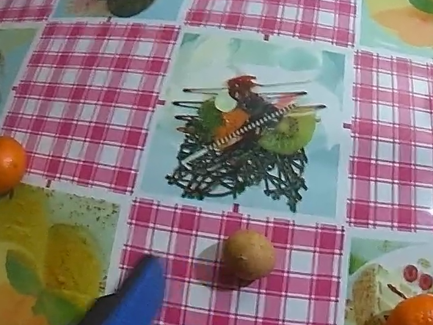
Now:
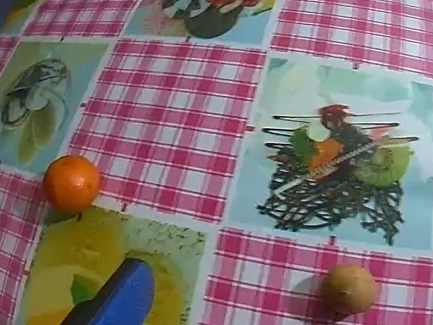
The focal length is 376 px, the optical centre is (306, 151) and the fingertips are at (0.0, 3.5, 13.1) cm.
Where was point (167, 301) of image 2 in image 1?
[86, 270]
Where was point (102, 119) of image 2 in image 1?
[30, 100]
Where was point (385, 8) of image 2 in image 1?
out of view
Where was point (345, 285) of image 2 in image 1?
[241, 250]
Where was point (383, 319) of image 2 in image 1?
[287, 285]
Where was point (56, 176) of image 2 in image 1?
out of view
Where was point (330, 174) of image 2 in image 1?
[235, 143]
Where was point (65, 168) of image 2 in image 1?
out of view
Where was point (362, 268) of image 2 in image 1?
[263, 234]
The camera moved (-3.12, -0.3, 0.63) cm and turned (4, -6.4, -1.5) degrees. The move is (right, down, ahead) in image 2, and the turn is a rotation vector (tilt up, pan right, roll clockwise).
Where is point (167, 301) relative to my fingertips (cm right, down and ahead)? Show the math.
In image 1: (86, 270)
Lens distortion: too large to triangulate
Estimated depth ~ 18.1 cm
Right of the camera ~ -7.5 cm
Down from the camera ~ 8.1 cm
Offset = (right, down, depth) - fingertips = (-7.5, 8.1, 18.1) - (0.0, 3.5, 13.1) = (-7.5, 4.6, 5.0) cm
Is that point where the fingertips would close? no
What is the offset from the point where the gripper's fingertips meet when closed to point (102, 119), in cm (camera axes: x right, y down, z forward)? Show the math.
In image 1: (30, 100)
Lens distortion: too large to triangulate
Estimated depth ~ 23.0 cm
Right of the camera ~ -14.0 cm
Down from the camera ~ -2.2 cm
Offset = (right, down, depth) - fingertips = (-14.0, -2.2, 23.0) - (0.0, 3.5, 13.1) = (-14.0, -5.7, 9.9) cm
Is that point where the fingertips would close? no
